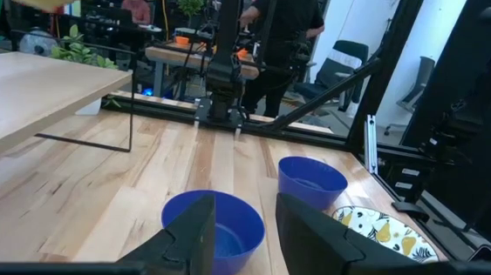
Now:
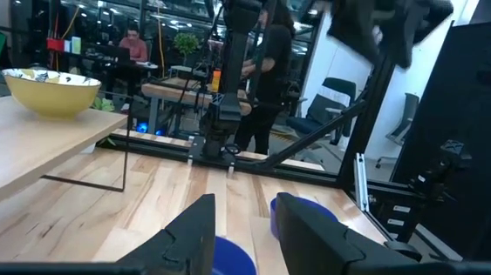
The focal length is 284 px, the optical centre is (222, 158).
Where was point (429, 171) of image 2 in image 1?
[441, 133]
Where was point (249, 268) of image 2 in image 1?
[257, 224]
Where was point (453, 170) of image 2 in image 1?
[464, 134]
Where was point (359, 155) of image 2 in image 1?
[370, 116]
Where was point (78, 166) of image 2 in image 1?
[83, 127]
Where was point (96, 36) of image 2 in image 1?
[96, 0]
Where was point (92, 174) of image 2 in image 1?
[98, 135]
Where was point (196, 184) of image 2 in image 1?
[203, 145]
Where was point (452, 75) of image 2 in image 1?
[474, 35]
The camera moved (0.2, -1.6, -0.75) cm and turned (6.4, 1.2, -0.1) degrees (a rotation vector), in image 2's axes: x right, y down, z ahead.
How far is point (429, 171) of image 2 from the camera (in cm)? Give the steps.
Same point in image 1: (441, 133)
Lens distortion: small
With the camera's turn undone = (441, 133) rotated by (-6.4, -1.2, 0.1) degrees = (431, 165)
Disparity in y = 165 - 171 = -6 px, too small to triangulate
Depth by eye ~ 79.3 cm
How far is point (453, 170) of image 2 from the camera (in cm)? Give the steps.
Same point in image 1: (464, 134)
Lens distortion: small
With the camera's turn undone = (464, 134) rotated by (-6.4, -1.2, 0.1) degrees = (453, 166)
Disparity in y = 166 - 170 = -4 px, too small to triangulate
Depth by eye ~ 74.8 cm
